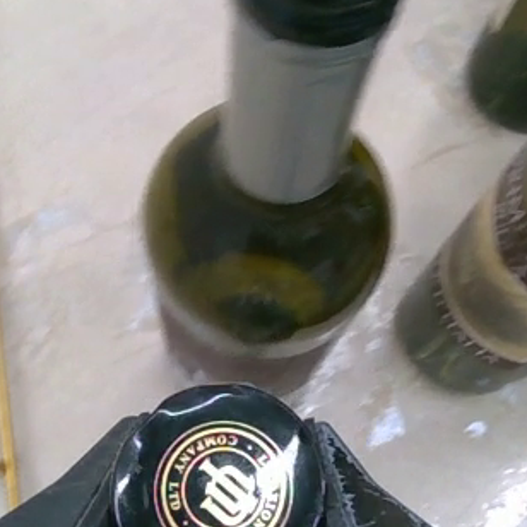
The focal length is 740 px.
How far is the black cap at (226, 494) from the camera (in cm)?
9.9
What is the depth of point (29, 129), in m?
0.416
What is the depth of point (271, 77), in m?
0.127
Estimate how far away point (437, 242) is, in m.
0.415
